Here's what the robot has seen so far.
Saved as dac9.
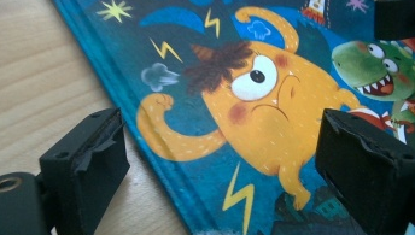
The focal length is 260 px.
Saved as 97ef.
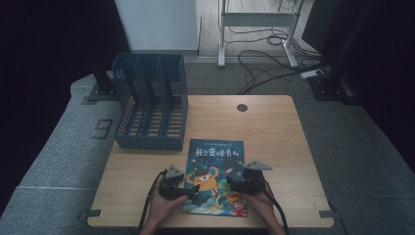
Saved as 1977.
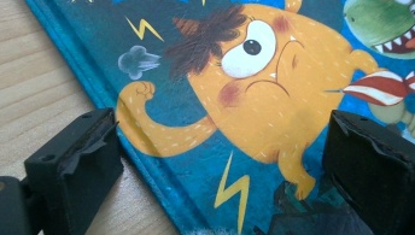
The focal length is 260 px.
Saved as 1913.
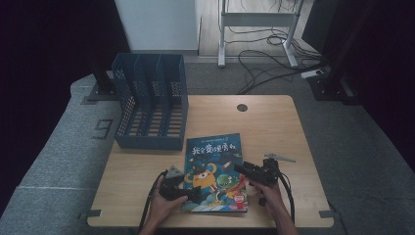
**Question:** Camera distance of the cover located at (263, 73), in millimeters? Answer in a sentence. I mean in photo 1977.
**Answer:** Looking through the camera, the cover located at (263, 73) is about 116 millimetres away.

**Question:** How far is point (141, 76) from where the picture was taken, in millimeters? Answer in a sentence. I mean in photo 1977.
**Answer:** The camera's distance to point (141, 76) comes out to 102 millimetres.

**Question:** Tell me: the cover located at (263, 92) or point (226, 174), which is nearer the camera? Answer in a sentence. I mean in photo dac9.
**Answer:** Depth-wise, of the cover located at (263, 92) and point (226, 174), the nearer is point (226, 174).

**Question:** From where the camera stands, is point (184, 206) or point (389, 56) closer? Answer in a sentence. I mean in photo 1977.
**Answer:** Of point (184, 206) and point (389, 56), the camera is closer to point (184, 206).

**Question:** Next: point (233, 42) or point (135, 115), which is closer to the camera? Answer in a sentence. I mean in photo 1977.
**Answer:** Of point (233, 42) and point (135, 115), the one in front from the camera's view is point (135, 115).

